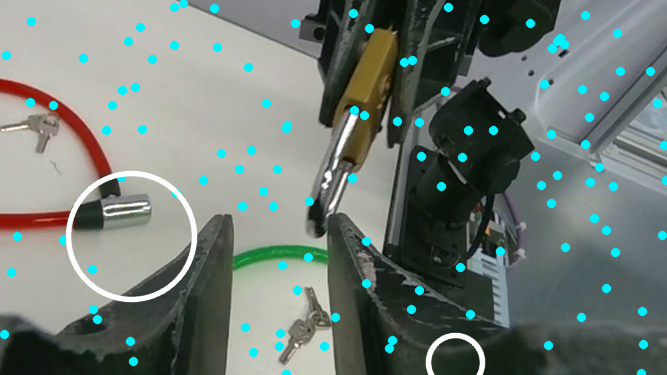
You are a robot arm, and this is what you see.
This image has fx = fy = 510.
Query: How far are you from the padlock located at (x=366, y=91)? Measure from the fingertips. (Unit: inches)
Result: 1.8 in
